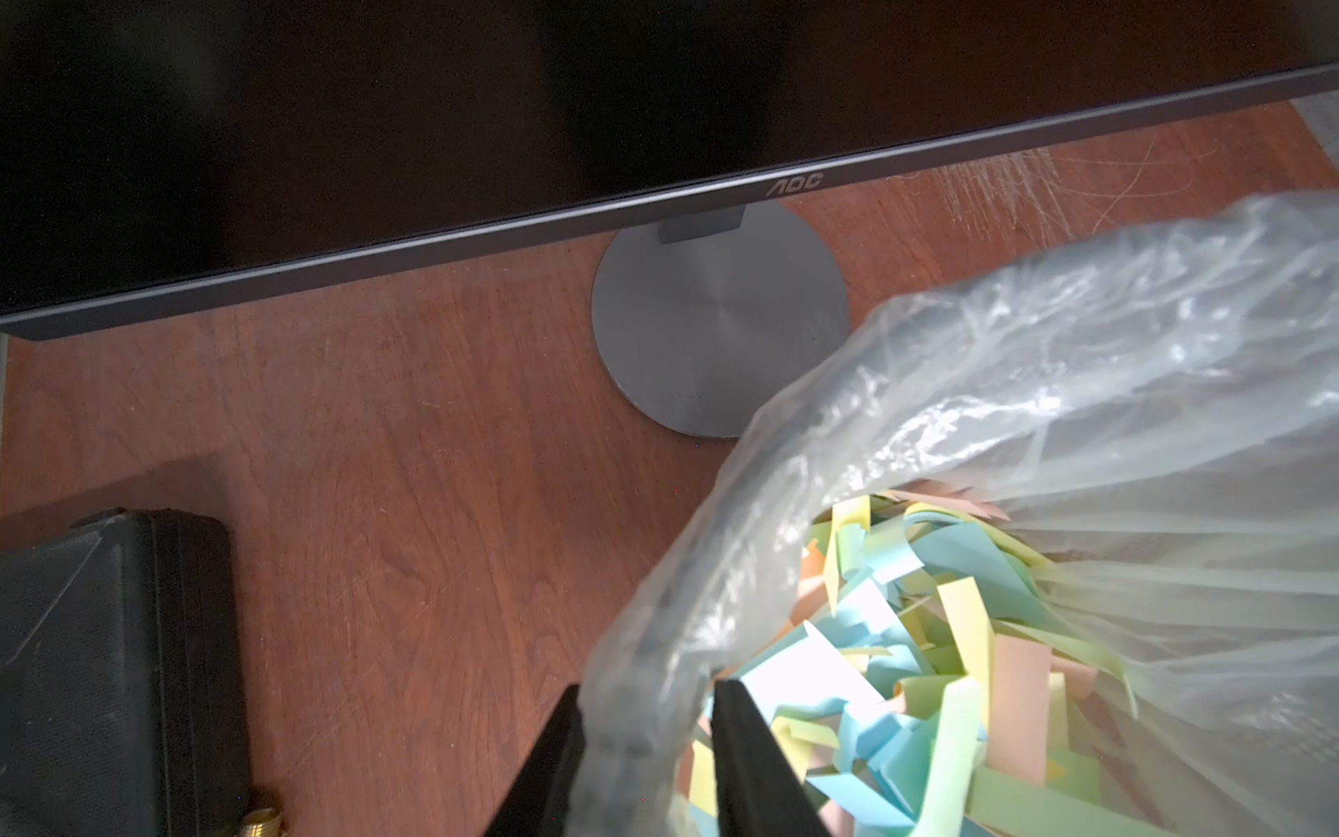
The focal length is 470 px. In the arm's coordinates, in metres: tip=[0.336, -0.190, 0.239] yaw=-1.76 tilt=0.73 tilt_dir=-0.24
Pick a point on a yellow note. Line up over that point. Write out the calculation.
Yellow note: at (959, 597)
Going straight down, the gripper lands at: (662, 687)
Gap right in the picture ~ 0.118 m
Gap up in the picture ~ 0.009 m
Picture right, in the arm's axes = (cos(yaw), sin(yaw)) = (cos(-1.76), sin(-1.76)) = (-0.188, -0.982)
Picture up, in the arm's axes = (-sin(yaw), cos(yaw)) = (0.982, -0.188)
Move = gap right * picture right + gap up * picture up = 0.118 * (-0.188, -0.982) + 0.009 * (0.982, -0.188) = (-0.013, -0.118) m
Target = tip + move = (0.336, -0.190) + (-0.013, -0.118) = (0.323, -0.308) m
Length of the move = sqrt((-0.013)**2 + (-0.118)**2) = 0.119 m
Lined up already (within 0.02 m)? 0.119 >= 0.02, so no
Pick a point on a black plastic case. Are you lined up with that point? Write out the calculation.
Black plastic case: at (123, 713)
Going straight down, the gripper lands at: (662, 687)
Gap right in the picture ~ -0.269 m
Gap up in the picture ~ -0.050 m
Picture right, in the arm's axes = (cos(yaw), sin(yaw)) = (cos(-1.76), sin(-1.76)) = (-0.188, -0.982)
Picture up, in the arm's axes = (-sin(yaw), cos(yaw)) = (0.982, -0.188)
Move = gap right * picture right + gap up * picture up = -0.269 * (-0.188, -0.982) + (-0.050) * (0.982, -0.188) = (0.001, 0.274) m
Target = tip + move = (0.336, -0.190) + (0.001, 0.274) = (0.337, 0.084) m
Length of the move = sqrt(0.001**2 + 0.274**2) = 0.274 m
Lined up (within 0.02 m)? 0.274 >= 0.02, so no
